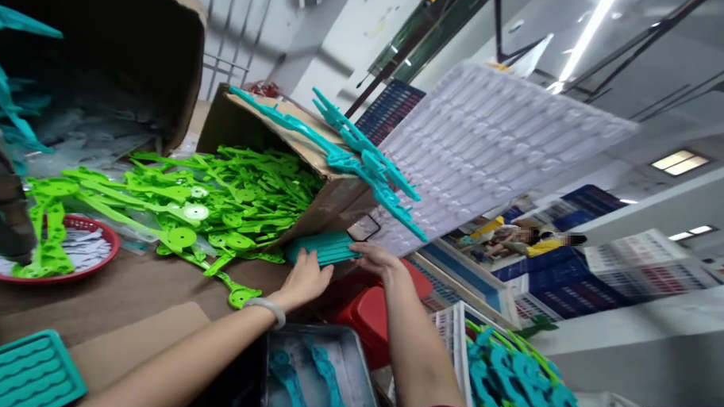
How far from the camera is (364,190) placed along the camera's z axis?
524 millimetres

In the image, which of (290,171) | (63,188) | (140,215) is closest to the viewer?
(63,188)

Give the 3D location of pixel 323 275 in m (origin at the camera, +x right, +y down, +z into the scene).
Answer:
(-0.061, 0.154, 0.390)

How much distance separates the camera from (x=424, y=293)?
1.400 meters

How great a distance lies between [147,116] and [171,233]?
41.9 cm

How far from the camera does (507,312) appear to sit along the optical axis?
1986 mm

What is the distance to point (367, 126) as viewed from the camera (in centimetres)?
201.2

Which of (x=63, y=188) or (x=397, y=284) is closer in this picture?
(x=63, y=188)

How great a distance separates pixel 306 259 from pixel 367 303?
602 millimetres

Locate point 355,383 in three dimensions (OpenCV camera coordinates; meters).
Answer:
(-0.010, 0.617, 0.590)

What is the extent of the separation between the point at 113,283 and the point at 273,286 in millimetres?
262

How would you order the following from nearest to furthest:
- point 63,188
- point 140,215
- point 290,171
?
1. point 63,188
2. point 140,215
3. point 290,171

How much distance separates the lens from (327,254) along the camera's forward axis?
50.3cm

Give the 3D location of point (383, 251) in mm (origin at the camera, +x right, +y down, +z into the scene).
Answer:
(41, 130, 528)

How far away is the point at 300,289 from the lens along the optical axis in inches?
13.13

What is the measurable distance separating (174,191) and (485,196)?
0.649 m

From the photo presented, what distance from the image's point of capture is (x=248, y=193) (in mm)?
529

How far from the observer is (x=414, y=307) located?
0.425 m

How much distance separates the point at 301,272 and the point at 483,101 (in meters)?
0.611

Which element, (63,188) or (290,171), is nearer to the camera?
(63,188)

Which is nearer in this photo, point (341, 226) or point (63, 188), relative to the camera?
point (63, 188)

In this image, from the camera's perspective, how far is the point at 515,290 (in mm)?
2784

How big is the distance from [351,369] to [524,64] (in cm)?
159.7
